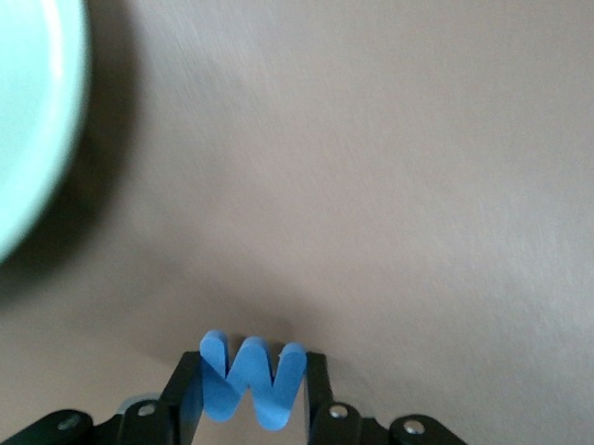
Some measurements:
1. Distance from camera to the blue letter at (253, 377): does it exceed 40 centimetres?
no
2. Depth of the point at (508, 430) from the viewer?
17.2 centimetres
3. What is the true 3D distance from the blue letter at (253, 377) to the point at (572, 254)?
12.9 centimetres
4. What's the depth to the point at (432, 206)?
16.6 centimetres
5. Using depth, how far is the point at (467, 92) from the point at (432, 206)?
4.4 centimetres
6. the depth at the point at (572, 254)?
16.5 centimetres
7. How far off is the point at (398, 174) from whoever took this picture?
16.5 centimetres
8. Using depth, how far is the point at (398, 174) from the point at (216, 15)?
9.2 centimetres
